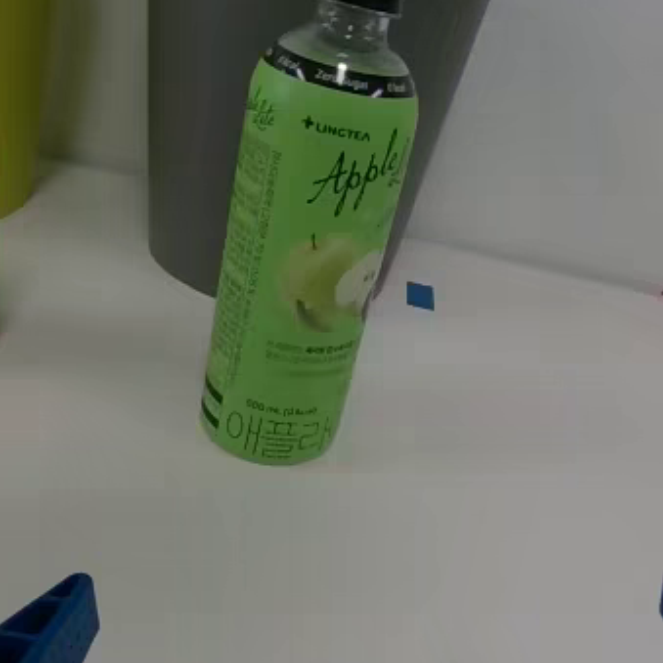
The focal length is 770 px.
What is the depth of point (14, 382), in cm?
34.1
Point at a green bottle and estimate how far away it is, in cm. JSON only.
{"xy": [325, 143], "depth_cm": 25.9}
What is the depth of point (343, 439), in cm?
36.6
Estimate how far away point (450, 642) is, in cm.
27.8
